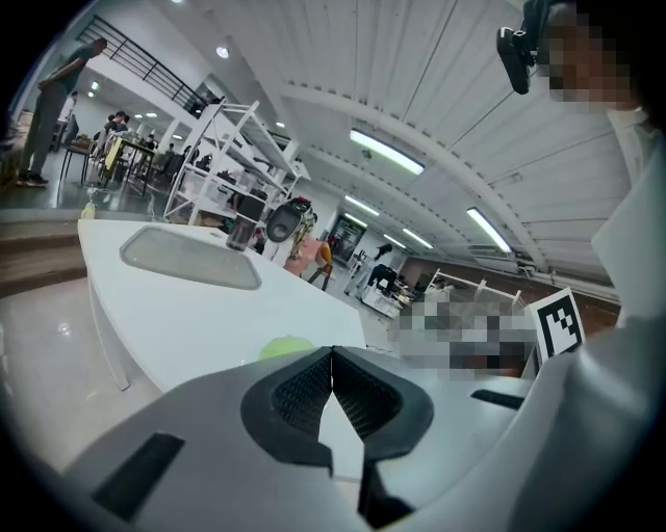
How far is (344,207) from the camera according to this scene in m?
4.744

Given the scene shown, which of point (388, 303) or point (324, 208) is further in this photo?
point (324, 208)

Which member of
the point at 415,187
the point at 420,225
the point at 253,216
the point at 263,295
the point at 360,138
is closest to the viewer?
the point at 263,295

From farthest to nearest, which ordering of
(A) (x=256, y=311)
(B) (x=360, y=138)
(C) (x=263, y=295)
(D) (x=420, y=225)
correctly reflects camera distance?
(D) (x=420, y=225)
(B) (x=360, y=138)
(C) (x=263, y=295)
(A) (x=256, y=311)

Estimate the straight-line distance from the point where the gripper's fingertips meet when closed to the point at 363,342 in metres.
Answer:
0.390

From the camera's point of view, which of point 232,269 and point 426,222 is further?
point 426,222

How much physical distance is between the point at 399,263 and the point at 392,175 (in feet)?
9.470

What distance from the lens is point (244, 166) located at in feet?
7.255

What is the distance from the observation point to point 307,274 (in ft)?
10.266

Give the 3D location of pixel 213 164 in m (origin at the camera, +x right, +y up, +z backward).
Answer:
(-1.254, 1.095, -1.274)

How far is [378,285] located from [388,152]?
2873 mm

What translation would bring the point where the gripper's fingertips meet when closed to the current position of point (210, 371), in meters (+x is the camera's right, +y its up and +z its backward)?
(-0.166, -0.085, -0.044)

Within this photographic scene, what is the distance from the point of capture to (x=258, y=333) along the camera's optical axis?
273 millimetres

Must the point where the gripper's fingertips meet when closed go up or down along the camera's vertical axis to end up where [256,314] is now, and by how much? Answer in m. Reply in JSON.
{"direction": "down", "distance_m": 0.051}

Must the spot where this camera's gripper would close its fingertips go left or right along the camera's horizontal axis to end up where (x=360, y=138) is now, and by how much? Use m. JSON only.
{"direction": "right", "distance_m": 0.419}

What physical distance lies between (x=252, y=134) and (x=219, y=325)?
2.731m

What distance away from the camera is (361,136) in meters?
1.859

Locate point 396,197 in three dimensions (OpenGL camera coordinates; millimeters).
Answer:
(1607, 1691, -3514)

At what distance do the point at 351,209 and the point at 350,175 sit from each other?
1077 millimetres

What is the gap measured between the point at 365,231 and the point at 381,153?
2848 mm

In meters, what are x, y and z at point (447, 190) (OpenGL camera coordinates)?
(2.154, 1.411, -2.352)

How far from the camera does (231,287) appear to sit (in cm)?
34.9

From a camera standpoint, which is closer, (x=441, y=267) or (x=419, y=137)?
(x=419, y=137)

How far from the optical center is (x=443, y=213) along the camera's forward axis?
10.318 ft

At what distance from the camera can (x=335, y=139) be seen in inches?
108.28

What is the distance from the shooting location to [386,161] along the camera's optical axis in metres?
2.667

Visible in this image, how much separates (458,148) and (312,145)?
3261 mm
